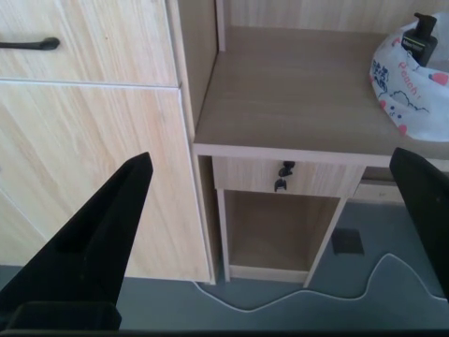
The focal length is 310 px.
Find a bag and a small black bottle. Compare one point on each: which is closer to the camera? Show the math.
Bag: at (440, 104), depth: about 49.2 cm
Small black bottle: at (419, 42), depth: about 57.3 cm
Compare the depths: 49.2 < 57.3
Closer to the camera: bag
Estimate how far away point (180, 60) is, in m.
0.421
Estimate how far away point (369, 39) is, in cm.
74.5
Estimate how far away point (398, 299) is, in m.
0.999
